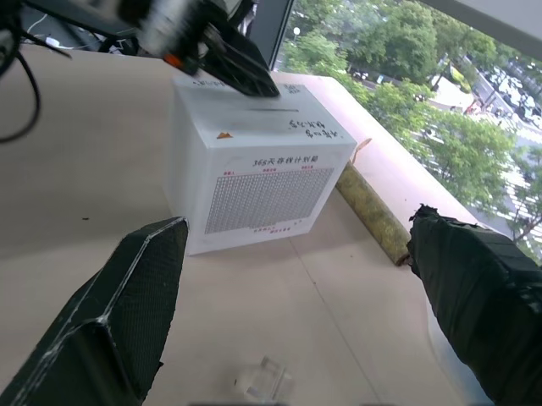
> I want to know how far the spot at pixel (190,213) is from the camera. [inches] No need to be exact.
13 in
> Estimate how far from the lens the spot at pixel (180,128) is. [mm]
328 mm
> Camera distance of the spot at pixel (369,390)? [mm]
307 mm
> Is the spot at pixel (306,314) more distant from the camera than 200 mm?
Yes
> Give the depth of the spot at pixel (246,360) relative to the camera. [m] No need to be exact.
0.29 m
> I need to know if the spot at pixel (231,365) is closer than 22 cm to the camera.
No
